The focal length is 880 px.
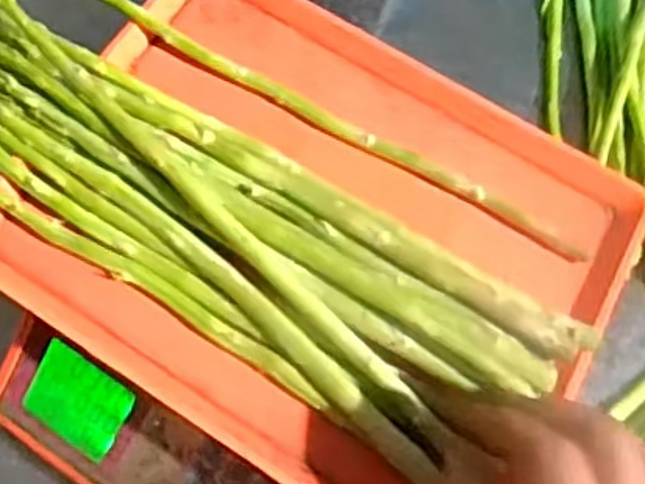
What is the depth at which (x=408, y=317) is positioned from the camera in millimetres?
422

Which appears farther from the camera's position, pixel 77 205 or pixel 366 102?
pixel 366 102

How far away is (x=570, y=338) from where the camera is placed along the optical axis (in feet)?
1.465

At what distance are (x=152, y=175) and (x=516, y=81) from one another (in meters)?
0.336

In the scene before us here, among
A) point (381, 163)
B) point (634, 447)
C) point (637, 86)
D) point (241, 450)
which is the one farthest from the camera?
point (637, 86)

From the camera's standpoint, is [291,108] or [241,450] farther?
[291,108]

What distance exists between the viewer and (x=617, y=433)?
1.222 feet

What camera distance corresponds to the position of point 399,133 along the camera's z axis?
0.508 meters

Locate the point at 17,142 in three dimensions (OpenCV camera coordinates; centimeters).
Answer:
(-15.6, -5.0, 43.7)

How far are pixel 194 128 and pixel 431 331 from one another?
0.154 meters

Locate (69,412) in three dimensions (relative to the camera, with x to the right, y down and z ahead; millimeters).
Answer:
(-137, 92, 479)

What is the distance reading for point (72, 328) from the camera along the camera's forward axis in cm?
43.2

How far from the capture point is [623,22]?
0.671m

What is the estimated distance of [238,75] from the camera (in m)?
0.484

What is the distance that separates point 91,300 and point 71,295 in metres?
0.011

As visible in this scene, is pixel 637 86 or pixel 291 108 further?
pixel 637 86

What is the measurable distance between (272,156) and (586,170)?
0.562 ft

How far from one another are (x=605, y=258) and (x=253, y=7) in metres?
0.240

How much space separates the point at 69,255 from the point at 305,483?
15.6cm

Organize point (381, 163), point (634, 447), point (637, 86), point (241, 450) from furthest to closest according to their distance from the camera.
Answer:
point (637, 86), point (381, 163), point (241, 450), point (634, 447)

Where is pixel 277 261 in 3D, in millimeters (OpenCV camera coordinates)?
(-22, 9, 431)

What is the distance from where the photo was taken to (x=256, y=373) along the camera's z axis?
440 millimetres

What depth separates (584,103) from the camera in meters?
0.658
